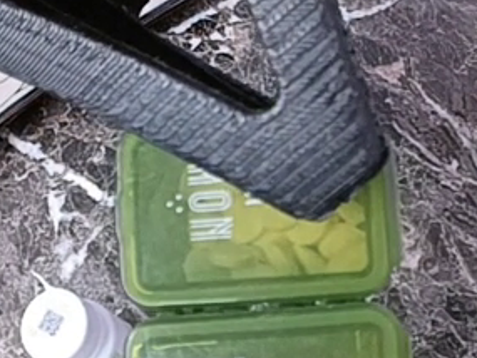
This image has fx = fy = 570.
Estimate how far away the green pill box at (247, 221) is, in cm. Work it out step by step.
Real size ≈ 4.2 cm
Opposite edges: (119, 221), (397, 221)
Size in pixels = 397 - 119 = 278 px
Distance = focal length * real size / size in pixels = 570 * 4.2 / 278 = 8.6 cm
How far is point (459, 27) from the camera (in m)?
0.259
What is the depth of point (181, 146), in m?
0.075
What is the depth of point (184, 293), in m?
0.081
